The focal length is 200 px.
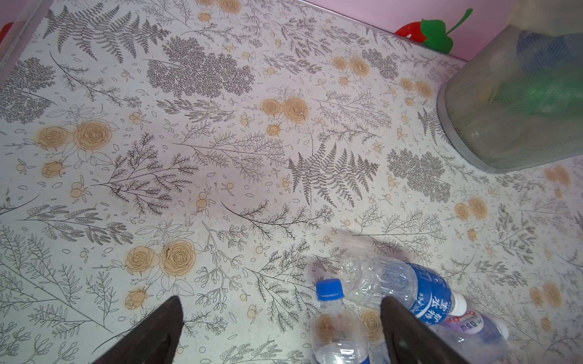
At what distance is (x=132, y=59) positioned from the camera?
29.8 centimetres

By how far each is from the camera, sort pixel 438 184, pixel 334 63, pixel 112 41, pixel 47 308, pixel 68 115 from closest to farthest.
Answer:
1. pixel 47 308
2. pixel 68 115
3. pixel 112 41
4. pixel 438 184
5. pixel 334 63

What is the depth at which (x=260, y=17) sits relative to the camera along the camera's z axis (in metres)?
0.372

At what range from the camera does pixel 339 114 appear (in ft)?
1.147

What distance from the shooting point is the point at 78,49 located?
28.5 centimetres

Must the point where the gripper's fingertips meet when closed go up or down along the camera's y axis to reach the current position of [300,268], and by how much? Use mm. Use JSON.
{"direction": "down", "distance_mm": 49}

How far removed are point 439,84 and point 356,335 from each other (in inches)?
18.84

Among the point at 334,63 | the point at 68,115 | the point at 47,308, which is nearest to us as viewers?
the point at 47,308

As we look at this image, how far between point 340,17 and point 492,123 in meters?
0.331

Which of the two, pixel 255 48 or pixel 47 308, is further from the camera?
pixel 255 48

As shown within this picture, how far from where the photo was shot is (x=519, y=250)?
0.353 meters

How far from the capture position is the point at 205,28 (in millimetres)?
339

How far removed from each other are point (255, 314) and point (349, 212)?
18.0 centimetres

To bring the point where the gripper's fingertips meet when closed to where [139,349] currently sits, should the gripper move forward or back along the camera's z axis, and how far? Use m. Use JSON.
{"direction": "back", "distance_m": 0.029}

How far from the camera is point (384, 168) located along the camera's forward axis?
1.114 ft

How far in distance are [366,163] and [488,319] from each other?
0.803 ft

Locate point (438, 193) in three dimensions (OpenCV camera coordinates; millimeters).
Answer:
(262, 8, 348)

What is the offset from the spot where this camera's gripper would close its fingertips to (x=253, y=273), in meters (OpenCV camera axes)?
(-0.039, 0.048, 0.160)

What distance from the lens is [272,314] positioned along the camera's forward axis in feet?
0.810

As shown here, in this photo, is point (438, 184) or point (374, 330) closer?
point (374, 330)

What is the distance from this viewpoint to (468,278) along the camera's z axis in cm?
31.7

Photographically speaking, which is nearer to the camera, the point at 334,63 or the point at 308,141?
the point at 308,141

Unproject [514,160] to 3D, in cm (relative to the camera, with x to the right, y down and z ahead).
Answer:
(38.5, -4.5, 34.0)

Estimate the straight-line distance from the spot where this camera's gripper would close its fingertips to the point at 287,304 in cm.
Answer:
18.0

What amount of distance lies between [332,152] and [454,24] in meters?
0.413

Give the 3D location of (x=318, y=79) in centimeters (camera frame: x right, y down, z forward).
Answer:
(6.1, -18.2, 36.2)

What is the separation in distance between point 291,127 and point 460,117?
0.311 m
